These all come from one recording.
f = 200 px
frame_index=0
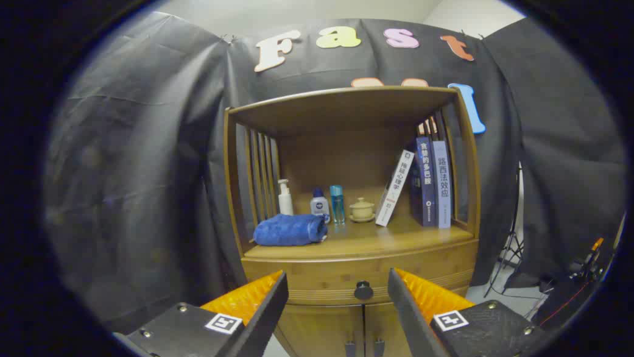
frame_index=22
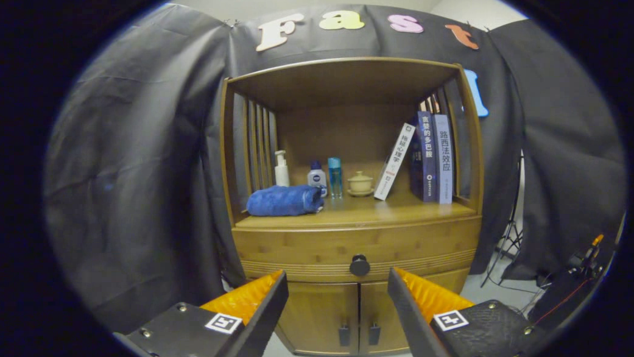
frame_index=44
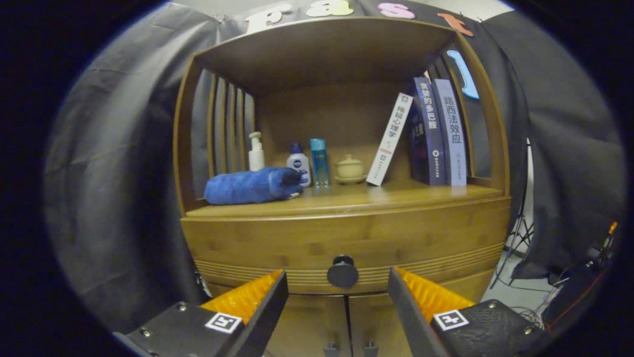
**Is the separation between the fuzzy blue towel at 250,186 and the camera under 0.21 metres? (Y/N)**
N

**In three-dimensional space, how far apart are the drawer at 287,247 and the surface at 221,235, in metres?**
0.101 metres

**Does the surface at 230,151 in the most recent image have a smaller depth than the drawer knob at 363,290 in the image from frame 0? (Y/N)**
N

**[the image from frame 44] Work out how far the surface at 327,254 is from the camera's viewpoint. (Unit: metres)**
0.236 metres

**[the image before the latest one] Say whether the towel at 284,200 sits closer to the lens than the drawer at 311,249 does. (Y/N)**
N

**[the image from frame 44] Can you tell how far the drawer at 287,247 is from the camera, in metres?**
0.243 metres

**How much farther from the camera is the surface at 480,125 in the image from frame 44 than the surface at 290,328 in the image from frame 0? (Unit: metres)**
0.172 metres

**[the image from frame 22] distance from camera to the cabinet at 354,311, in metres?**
0.359 metres

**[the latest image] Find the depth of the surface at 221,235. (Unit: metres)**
0.255 metres

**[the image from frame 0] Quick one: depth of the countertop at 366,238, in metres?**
0.450 metres

